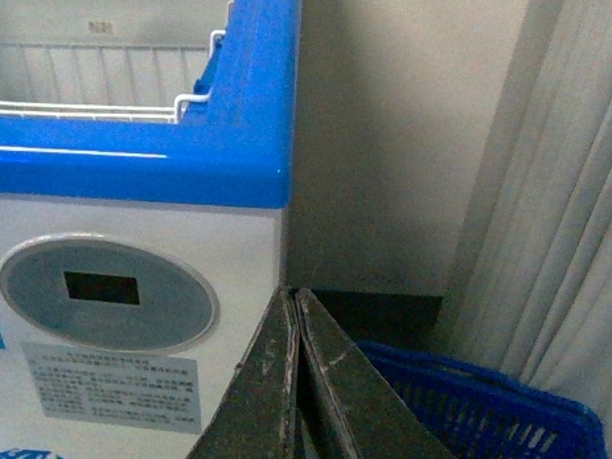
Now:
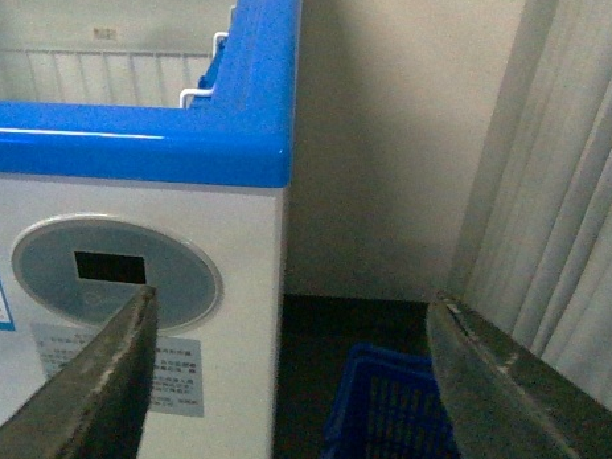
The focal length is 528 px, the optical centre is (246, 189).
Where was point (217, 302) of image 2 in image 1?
[214, 322]
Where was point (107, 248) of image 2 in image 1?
[98, 268]
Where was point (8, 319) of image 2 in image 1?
out of view
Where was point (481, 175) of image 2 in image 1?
[485, 168]
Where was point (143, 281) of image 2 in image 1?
[136, 301]
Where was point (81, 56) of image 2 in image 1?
[76, 50]
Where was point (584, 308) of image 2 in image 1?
[590, 308]
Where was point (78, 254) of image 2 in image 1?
[68, 274]
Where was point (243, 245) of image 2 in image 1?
[240, 266]
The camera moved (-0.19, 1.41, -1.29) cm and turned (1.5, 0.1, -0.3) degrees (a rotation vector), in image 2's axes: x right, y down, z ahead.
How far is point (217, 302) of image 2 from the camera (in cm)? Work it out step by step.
Same point in image 1: (214, 322)
Lens distortion: small
Without the rotation = (214, 322) rotated by (-1.5, -0.1, 0.3) degrees = (212, 337)
Shift in y = 337 - 302 = 35 px
Pixels from centre = 337 - 189 = 148 px
Depth = (focal length * move down - pixels from centre * move ahead) / shift = (528 * 1.41 - 148 * (-1.29)) / 35 = (744.48 - (-190.92)) / 35 = 935.4 / 35 = 26.7 cm
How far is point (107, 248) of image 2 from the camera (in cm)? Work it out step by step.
Same point in image 1: (98, 268)
Lens distortion: small
Without the rotation = (98, 268) rotated by (-1.5, -0.1, 0.3) degrees = (96, 281)
Shift in y = 281 - 248 = 33 px
Pixels from centre = 281 - 189 = 92 px
Depth = (focal length * move down - pixels from centre * move ahead) / shift = (528 * 1.41 - 92 * (-1.29)) / 33 = (744.48 - (-118.68)) / 33 = 863.16 / 33 = 26.2 cm
